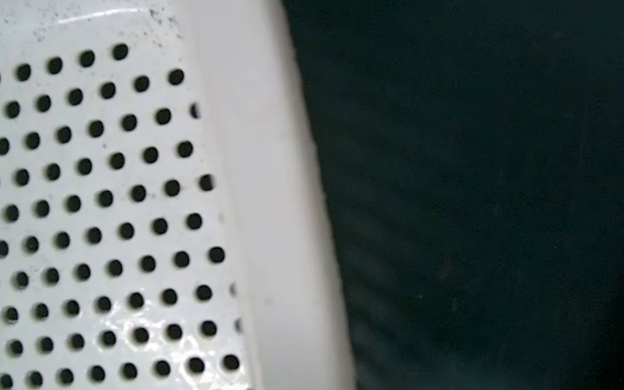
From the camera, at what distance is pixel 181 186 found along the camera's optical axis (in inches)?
5.71

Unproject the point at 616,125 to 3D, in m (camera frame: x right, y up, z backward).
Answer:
(0.087, 0.018, -0.125)

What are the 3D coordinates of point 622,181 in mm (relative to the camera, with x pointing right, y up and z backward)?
(88, 3, -124)

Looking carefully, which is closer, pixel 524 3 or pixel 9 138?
pixel 524 3

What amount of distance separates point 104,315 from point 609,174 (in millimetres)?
158

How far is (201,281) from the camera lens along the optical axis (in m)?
0.14

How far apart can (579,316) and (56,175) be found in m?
0.17

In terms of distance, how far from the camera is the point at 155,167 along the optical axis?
147 mm

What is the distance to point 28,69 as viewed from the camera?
6.25 inches

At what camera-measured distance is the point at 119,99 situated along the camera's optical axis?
150 millimetres

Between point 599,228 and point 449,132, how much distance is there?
0.05 m

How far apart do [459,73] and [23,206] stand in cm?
14.4

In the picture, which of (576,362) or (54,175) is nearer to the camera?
(576,362)

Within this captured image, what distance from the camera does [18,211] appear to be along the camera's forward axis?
161 millimetres

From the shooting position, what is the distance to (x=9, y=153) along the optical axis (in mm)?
158

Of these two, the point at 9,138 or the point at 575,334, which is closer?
the point at 575,334

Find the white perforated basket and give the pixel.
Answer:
[244, 101]

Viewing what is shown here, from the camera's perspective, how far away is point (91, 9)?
15.2 centimetres
